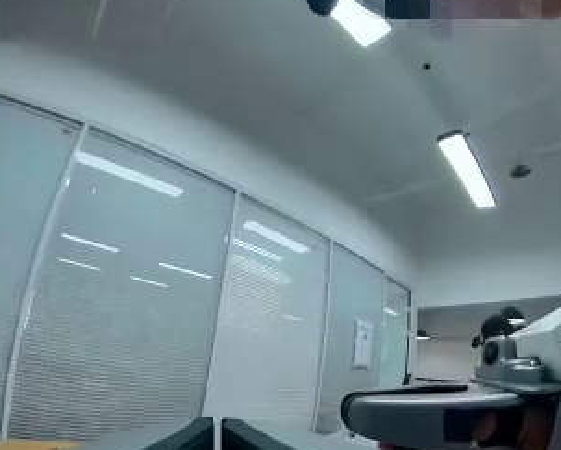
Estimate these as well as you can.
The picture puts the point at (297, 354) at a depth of 2.09 m.
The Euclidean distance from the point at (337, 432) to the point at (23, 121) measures 3.45 m.
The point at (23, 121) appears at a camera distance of 1.16 m.
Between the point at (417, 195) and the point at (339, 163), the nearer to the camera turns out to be the point at (339, 163).
